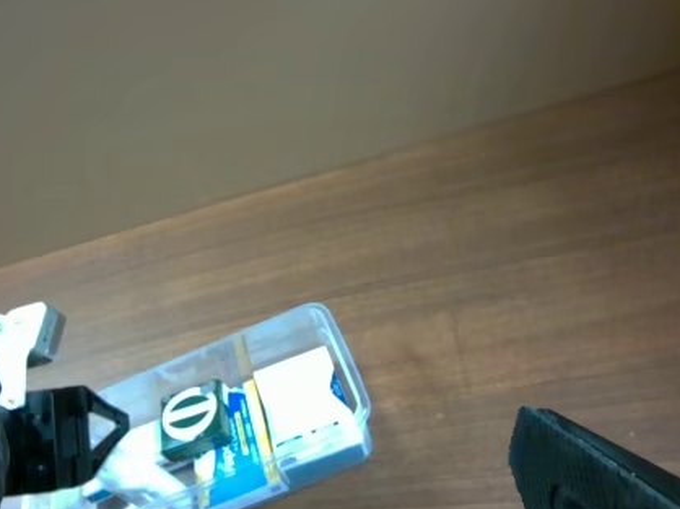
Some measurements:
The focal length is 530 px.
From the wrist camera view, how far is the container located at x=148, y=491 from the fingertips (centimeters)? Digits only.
43.6
